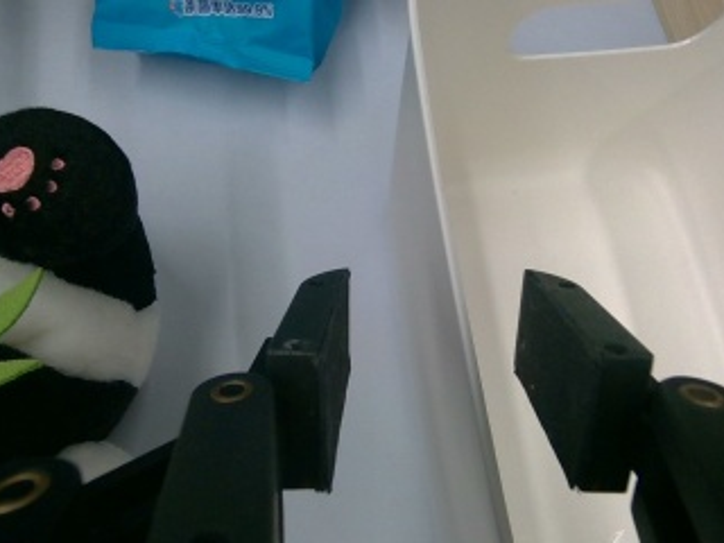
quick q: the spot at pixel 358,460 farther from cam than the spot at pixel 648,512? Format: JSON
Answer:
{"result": true}
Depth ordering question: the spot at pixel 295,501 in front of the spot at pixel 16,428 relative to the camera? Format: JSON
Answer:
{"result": false}
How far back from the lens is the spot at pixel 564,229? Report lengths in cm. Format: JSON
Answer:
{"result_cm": 26.0}
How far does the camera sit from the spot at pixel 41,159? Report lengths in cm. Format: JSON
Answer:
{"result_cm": 13.6}
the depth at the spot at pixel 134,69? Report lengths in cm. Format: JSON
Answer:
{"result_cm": 28.0}
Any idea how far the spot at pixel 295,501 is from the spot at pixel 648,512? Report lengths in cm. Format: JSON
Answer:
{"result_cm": 18.5}
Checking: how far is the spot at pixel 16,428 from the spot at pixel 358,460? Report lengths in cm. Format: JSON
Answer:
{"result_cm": 13.4}
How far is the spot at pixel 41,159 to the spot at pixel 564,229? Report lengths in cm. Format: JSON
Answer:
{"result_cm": 23.1}
